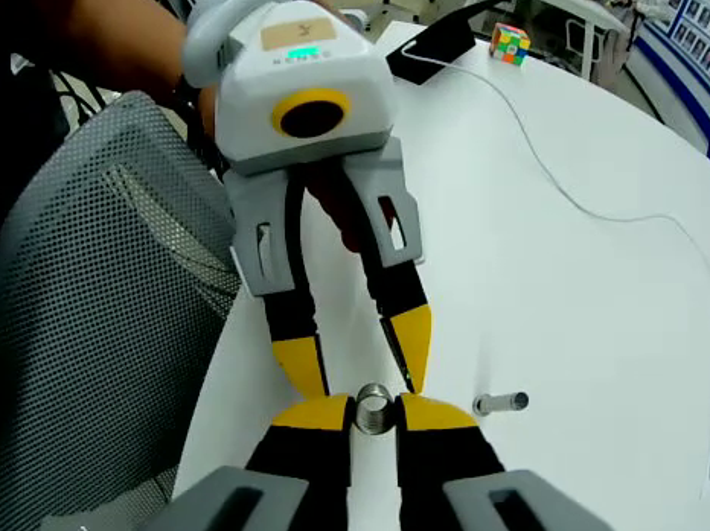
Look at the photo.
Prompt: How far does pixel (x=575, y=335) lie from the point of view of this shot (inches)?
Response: 8.9

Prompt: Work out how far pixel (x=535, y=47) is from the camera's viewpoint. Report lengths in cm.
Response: 162.3

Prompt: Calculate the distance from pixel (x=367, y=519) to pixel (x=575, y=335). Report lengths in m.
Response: 0.221

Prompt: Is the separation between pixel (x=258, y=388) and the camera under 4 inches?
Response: no

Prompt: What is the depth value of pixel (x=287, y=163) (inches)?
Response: 5.4

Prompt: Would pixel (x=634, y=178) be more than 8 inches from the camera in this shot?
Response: yes

